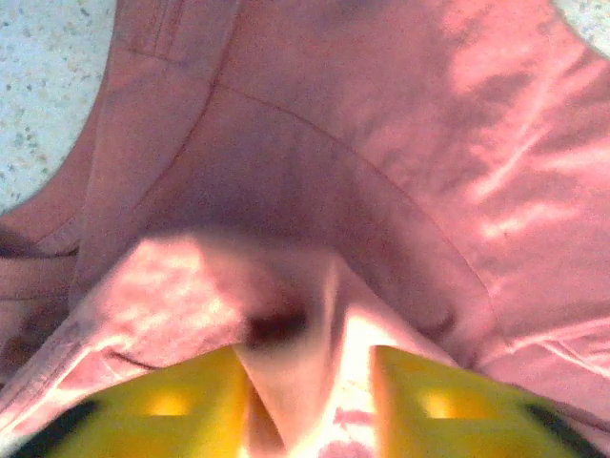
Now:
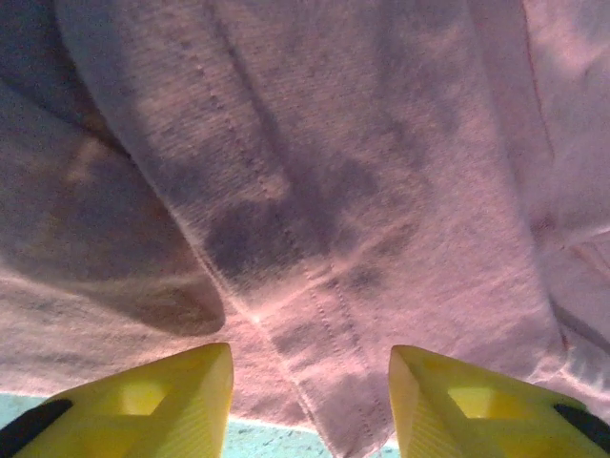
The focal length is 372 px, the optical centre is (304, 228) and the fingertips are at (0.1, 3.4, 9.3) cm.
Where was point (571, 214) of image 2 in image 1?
[514, 325]
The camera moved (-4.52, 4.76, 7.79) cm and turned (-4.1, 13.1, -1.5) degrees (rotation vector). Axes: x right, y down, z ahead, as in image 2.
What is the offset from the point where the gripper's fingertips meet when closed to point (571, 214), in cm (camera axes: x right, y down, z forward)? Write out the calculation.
Match in image 1: (514, 325)
Lens distortion: small
With the camera's turn undone = (514, 325) rotated by (4.1, -13.1, 1.5) degrees = (409, 293)
Shift in x = 409 - 571 = -162 px
Pixels from centre = 409 - 304 = 105 px
Depth = (focal length × move right - pixels from centre × move ahead) / shift = (372 × (-4.52) - 105 × 7.79) / (-162) = (-1681.44 - 817.95) / (-162) = -2499.39 / (-162) = 15.4 cm
Right of the camera = (x - centre x) × depth / focal length = (571 - 304) × 15.4 / 372 = 11.1 cm
Down from the camera = (y - centre y) × depth / focal length = (214 - 228) × 15.4 / 372 = -0.6 cm
From the fingertips = (right, down, depth) - fingertips = (11.1, -0.6, 15.4) - (0.1, 3.4, 9.3) = (11.0, -4.0, 6.1) cm
Between the fingers? no
